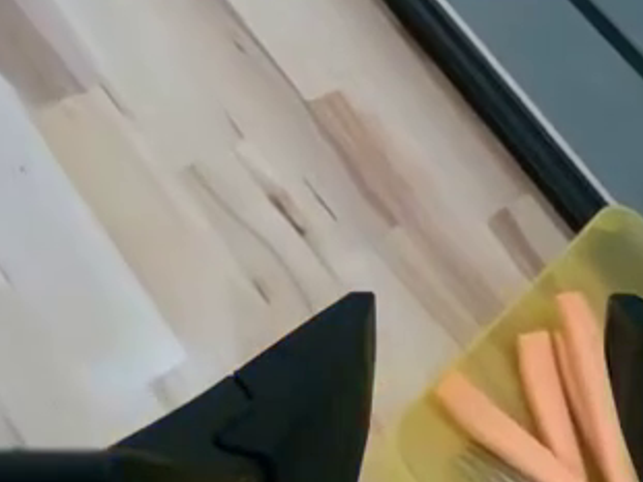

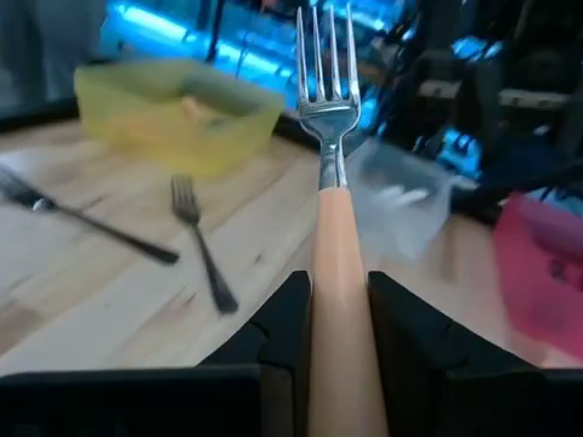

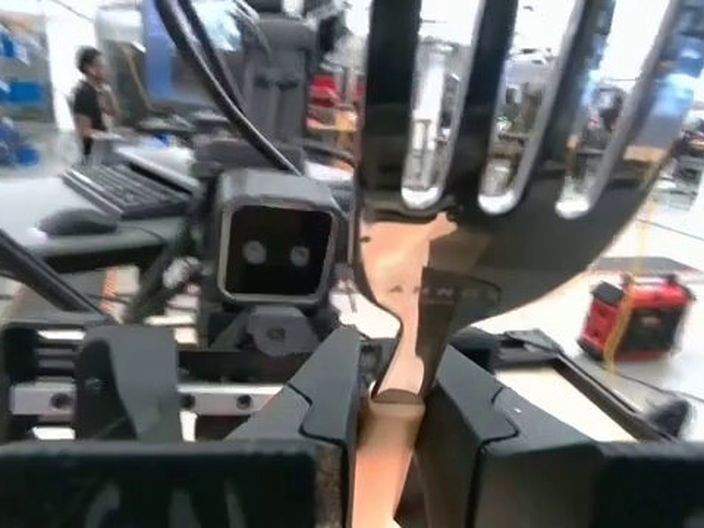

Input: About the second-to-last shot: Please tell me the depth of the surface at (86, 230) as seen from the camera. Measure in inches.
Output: Approximately 12.9 in.
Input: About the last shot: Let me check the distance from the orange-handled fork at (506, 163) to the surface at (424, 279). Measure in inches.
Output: That's roughly 0.8 in.
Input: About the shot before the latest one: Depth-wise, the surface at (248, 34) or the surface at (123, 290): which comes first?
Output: Closer: the surface at (123, 290)
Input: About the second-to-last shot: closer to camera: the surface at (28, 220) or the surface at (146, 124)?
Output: The surface at (28, 220) is closer to the camera.
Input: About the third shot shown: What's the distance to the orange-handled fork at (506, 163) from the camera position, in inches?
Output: About 2.8 in from the camera.
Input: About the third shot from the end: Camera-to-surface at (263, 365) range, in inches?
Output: Roughly 3.2 in.
